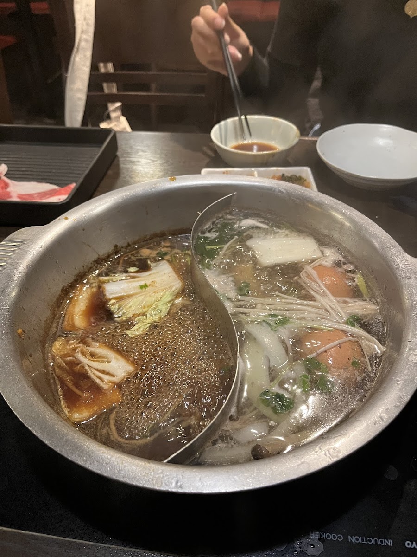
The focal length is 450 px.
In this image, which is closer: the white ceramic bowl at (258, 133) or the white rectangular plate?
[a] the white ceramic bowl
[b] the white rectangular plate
[b]
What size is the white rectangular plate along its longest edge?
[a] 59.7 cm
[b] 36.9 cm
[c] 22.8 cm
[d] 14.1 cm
[d]
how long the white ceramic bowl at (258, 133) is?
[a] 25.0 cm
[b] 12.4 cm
[b]
